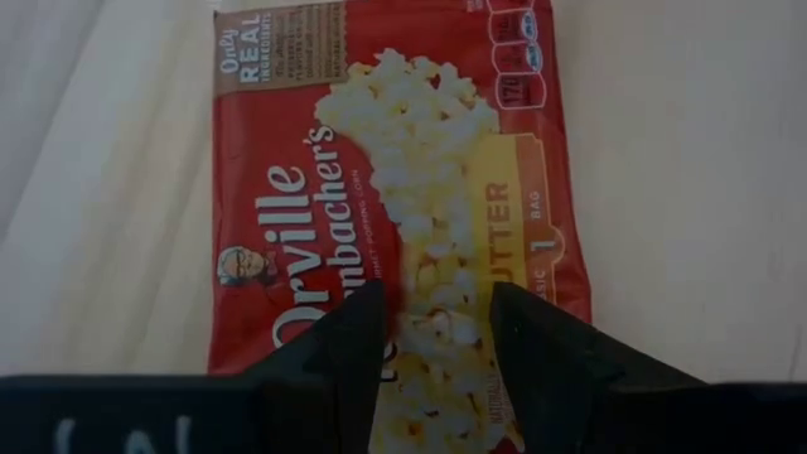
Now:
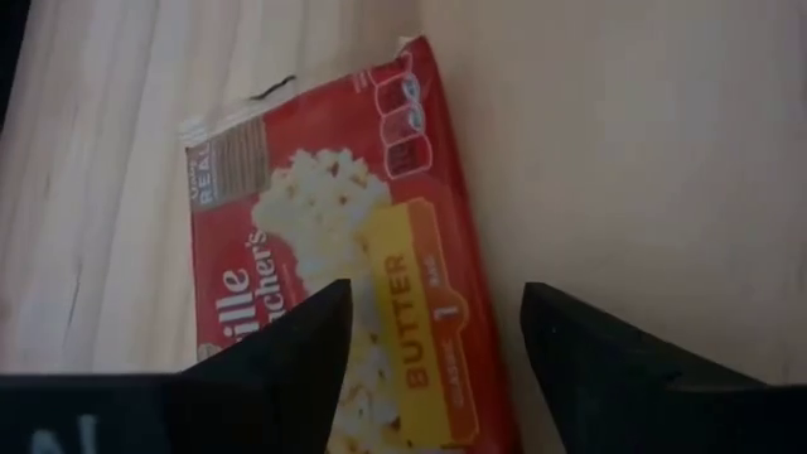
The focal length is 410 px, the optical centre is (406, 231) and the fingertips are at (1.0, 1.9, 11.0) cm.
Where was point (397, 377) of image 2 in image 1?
[482, 305]
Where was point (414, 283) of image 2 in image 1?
[514, 214]
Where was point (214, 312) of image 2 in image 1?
[252, 211]
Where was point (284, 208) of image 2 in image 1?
[363, 109]
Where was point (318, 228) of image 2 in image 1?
[408, 139]
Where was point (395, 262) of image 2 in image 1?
[496, 191]
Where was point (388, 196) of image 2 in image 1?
[497, 124]
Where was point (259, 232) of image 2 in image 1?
[323, 129]
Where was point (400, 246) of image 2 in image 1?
[504, 176]
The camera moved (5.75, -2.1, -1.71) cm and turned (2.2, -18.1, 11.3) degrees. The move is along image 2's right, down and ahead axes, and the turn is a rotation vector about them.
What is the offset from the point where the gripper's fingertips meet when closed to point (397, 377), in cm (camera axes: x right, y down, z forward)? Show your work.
In image 1: (482, 305)
Lens distortion: small
Corrected for the turn = (482, 305) rotated by (-2.2, 18.1, -11.3) degrees = (647, 299)
Shift in x = 647 - 397 = 250 px
Pixels from centre = 647 - 406 = 241 px
Depth = (focal length · move right - pixels from centre · move ahead) / shift = (410 · 5.75 - 241 · (-1.71)) / 250 = (2357.5 - (-412.11)) / 250 = 2769.61 / 250 = 11.1 cm
Right of the camera = (x - centre x) · depth / focal length = (397 - 406) · 11.1 / 410 = -0.2 cm
Down from the camera = (y - centre y) · depth / focal length = (377 - 231) · 11.1 / 410 = 4.0 cm
From the fingertips = (right, down, depth) - fingertips = (-0.2, 4.0, 11.1) - (1.0, 1.9, 11.0) = (-1.2, 2.1, 0.1) cm
If I closed now, would that point be between the fingertips? no
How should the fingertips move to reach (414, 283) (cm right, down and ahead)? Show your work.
In image 1: (514, 214)
Lens distortion: small
Corrected for the turn = (514, 214) rotated by (-2.2, 18.1, -11.3) degrees = (664, 190)
Shift in x = 664 - 414 = 250 px
Pixels from centre = 664 - 406 = 258 px
Depth = (focal length · move right - pixels from centre · move ahead) / shift = (410 · 5.75 - 258 · (-1.71)) / 250 = (2357.5 - (-441.18)) / 250 = 2798.68 / 250 = 11.2 cm
Right of the camera = (x - centre x) · depth / focal length = (414 - 406) · 11.2 / 410 = 0.2 cm
Down from the camera = (y - centre y) · depth / focal length = (283 - 231) · 11.2 / 410 = 1.4 cm
From the fingertips = (right, down, depth) - fingertips = (0.2, 1.4, 11.2) - (1.0, 1.9, 11.0) = (-0.8, -0.5, 0.2) cm
If I closed now, would that point be between the fingertips? yes
